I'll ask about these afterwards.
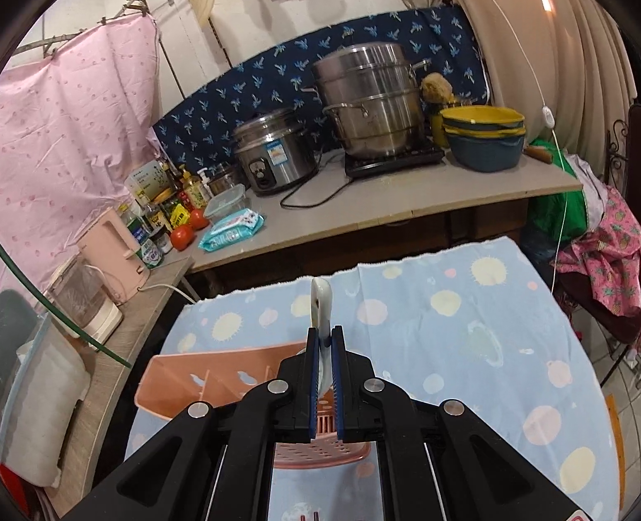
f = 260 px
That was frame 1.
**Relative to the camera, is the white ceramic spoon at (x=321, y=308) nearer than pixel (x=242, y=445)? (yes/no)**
No

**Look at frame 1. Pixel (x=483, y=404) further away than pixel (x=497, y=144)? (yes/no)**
No

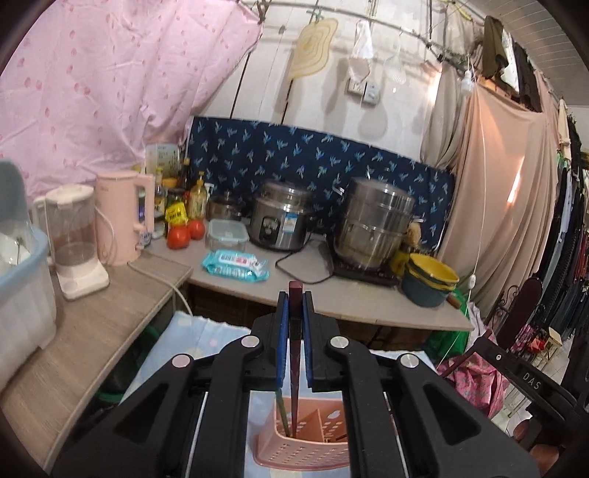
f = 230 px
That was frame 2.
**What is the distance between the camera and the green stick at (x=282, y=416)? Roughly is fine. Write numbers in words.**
Twenty centimetres

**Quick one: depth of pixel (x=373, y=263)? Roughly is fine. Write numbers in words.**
Eighty-two centimetres

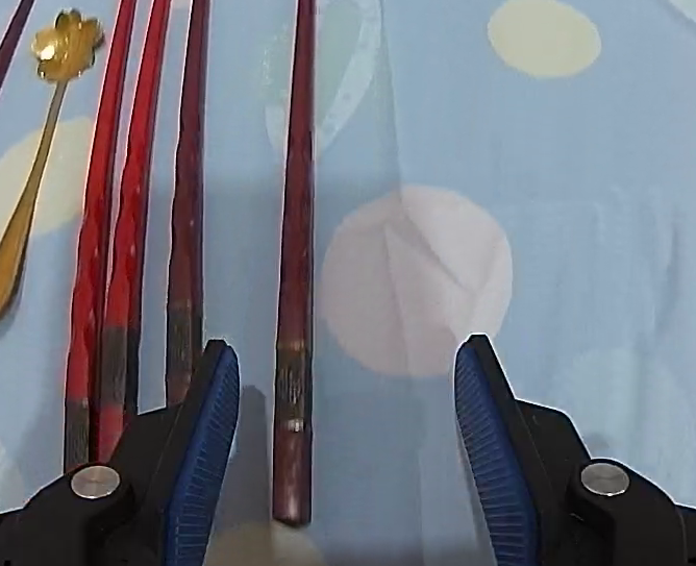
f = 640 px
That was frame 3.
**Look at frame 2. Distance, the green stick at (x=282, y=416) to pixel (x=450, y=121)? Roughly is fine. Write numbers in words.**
One hundred thirty-nine centimetres

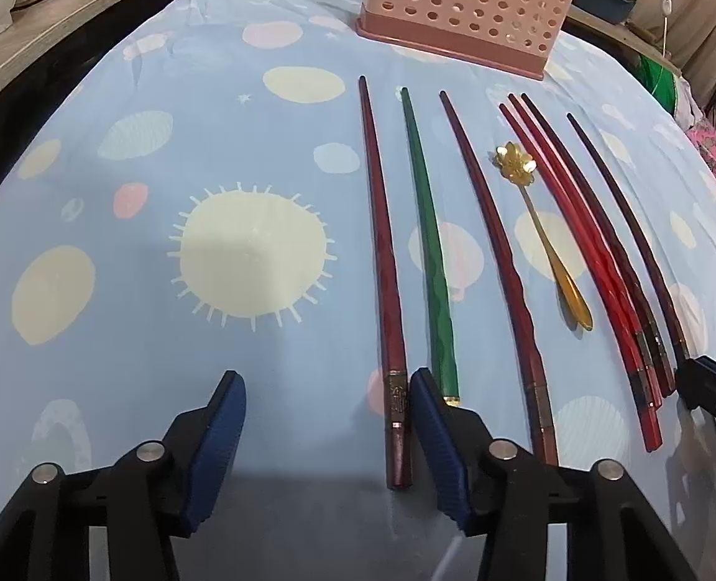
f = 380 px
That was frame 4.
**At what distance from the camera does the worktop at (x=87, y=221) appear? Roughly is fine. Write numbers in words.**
Fourteen centimetres

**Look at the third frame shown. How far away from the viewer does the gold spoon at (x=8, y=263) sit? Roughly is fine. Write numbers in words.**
Sixteen centimetres

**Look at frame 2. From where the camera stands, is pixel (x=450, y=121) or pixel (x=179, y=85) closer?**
Pixel (x=179, y=85)

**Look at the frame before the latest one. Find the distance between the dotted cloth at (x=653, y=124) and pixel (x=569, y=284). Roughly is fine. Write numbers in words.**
Six centimetres

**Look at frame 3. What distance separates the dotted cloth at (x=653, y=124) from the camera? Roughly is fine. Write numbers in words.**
Sixteen centimetres

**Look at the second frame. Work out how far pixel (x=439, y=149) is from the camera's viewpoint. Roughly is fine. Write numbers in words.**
One hundred centimetres

